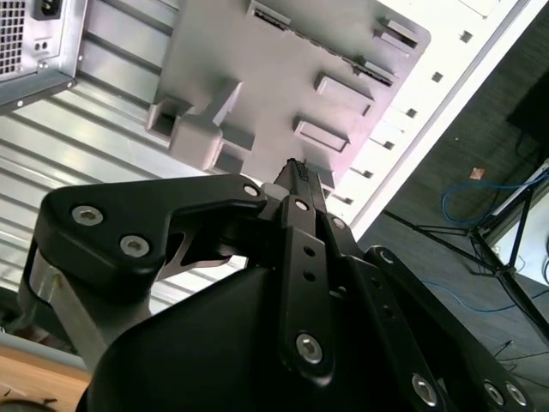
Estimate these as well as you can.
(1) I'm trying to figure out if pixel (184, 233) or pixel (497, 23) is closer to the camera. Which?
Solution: pixel (184, 233)
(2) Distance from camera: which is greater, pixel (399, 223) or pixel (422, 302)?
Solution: pixel (399, 223)
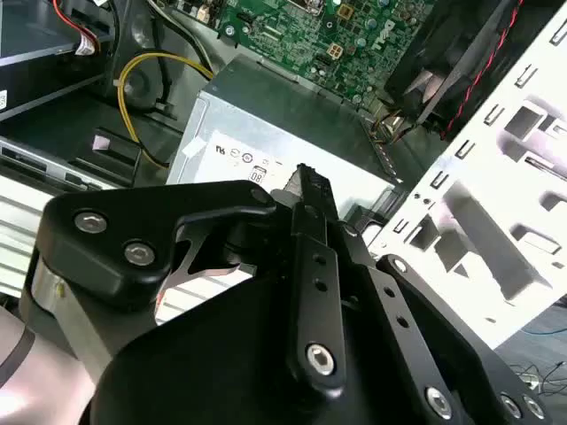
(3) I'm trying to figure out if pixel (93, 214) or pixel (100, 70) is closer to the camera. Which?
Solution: pixel (93, 214)
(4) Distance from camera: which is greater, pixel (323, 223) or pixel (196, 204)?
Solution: pixel (323, 223)
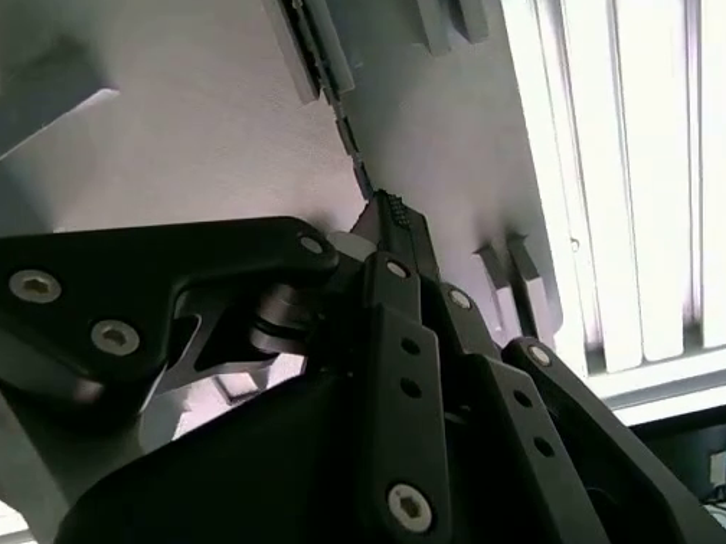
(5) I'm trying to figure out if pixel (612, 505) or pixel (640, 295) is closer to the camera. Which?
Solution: pixel (612, 505)
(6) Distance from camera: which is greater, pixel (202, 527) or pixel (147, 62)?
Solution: pixel (147, 62)
